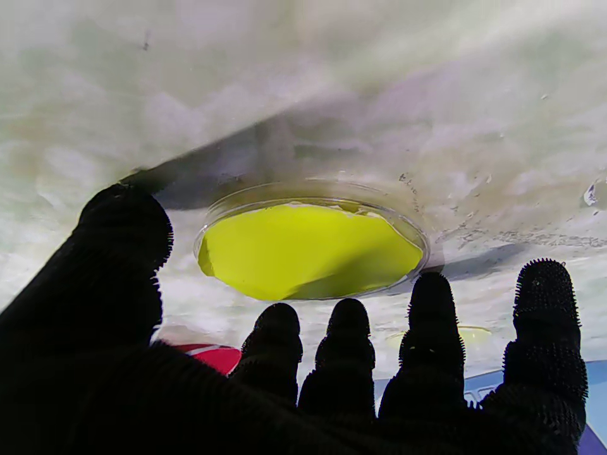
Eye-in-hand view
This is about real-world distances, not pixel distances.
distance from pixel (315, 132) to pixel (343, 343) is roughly 8.5 cm
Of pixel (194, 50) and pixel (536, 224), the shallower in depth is pixel (194, 50).
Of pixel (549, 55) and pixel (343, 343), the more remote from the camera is pixel (343, 343).
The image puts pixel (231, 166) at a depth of 9.9 cm.
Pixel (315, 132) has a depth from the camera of 8.7 cm.
